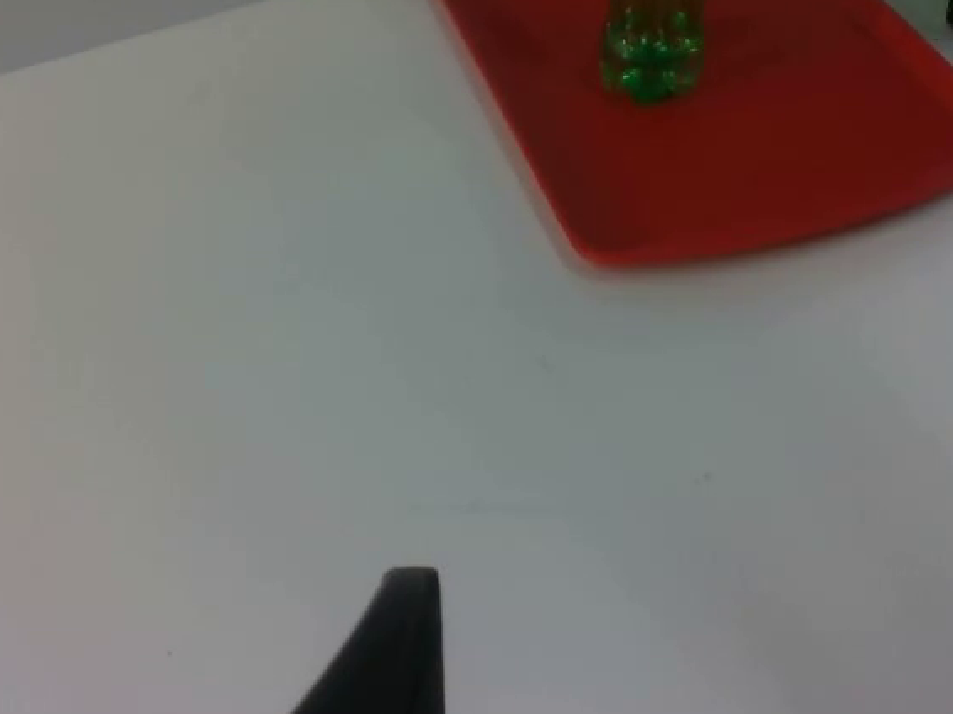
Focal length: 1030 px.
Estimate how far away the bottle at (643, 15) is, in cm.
58.2
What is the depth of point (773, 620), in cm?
41.5
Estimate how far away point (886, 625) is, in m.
0.411
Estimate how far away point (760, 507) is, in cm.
44.8
